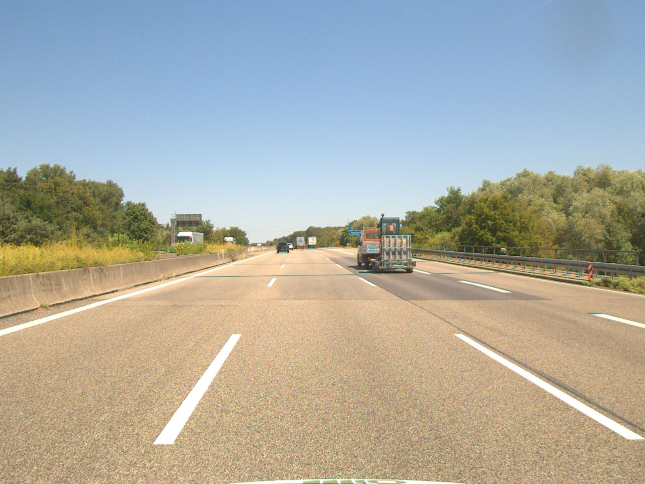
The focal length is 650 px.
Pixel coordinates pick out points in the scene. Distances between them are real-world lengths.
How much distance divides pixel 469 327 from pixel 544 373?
4.20 meters

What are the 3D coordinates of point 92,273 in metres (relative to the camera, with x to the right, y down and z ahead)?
(-6.63, 0.86, 18.77)

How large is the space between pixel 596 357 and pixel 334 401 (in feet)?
14.4

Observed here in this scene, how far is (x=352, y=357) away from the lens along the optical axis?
871cm

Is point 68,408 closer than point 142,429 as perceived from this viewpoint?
No

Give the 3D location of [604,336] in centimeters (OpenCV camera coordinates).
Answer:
(469, 150, 1085)

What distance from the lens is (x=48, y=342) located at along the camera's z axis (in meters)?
10.1

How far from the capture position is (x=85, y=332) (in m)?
11.2

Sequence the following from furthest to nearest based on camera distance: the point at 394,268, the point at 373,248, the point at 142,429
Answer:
the point at 373,248 > the point at 394,268 > the point at 142,429

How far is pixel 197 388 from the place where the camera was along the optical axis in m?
6.91

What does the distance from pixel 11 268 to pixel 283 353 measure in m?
8.24

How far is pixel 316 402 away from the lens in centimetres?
633

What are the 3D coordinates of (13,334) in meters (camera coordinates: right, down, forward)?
(-5.19, 1.48, 10.93)

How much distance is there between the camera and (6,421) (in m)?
5.58

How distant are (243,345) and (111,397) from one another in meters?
3.44

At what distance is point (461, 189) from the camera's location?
7642 cm

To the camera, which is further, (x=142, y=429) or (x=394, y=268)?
(x=394, y=268)

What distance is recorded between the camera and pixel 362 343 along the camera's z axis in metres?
10.1

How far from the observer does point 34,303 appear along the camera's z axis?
14.6 m

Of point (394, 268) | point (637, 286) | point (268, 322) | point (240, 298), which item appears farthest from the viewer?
point (394, 268)

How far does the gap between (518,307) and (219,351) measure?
28.9 ft

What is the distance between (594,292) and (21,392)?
17.7m

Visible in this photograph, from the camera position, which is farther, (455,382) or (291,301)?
(291,301)
